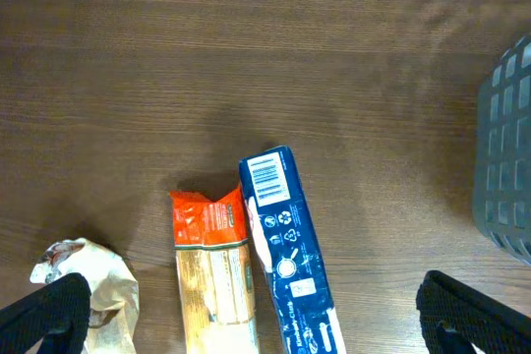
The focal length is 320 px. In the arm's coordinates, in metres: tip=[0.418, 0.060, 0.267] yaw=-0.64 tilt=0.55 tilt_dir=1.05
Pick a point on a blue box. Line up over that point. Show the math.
Blue box: pixel (281, 227)
Where the gripper would land: (278, 234)
Gap right in the image ~ 0.003 m
Gap up in the image ~ 0.006 m
Image right, in the arm's axes = (cos(yaw), sin(yaw)) = (cos(-0.64), sin(-0.64)) = (0.802, -0.597)
Image up, in the arm's axes = (-sin(yaw), cos(yaw)) = (0.597, 0.802)
Move = gap right * image right + gap up * image up = 0.003 * (0.802, -0.597) + 0.006 * (0.597, 0.802) = (0.006, 0.003) m
Goal = tip + move = (0.418, 0.060) + (0.006, 0.003) = (0.424, 0.063) m
Distance to move = sqrt(0.006**2 + 0.003**2) = 0.007 m
Lined up already (within 0.02 m)? 0.007 < 0.02, so yes
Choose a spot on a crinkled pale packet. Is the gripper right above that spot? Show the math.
Crinkled pale packet: pixel (79, 256)
Where the gripper would land: (278, 234)
Gap right in the image ~ -0.209 m
Gap up in the image ~ -0.029 m
Image right, in the arm's axes = (cos(yaw), sin(yaw)) = (cos(-0.64), sin(-0.64)) = (0.802, -0.597)
Image up, in the arm's axes = (-sin(yaw), cos(yaw)) = (0.597, 0.802)
Move = gap right * image right + gap up * image up = -0.209 * (0.802, -0.597) + (-0.029) * (0.597, 0.802) = (-0.185, 0.102) m
Goal = tip + move = (0.418, 0.060) + (-0.185, 0.102) = (0.233, 0.162) m
Distance to move = sqrt((-0.185)**2 + 0.102**2) = 0.211 m
Lined up (within 0.02 m)? 0.211 >= 0.02, so no
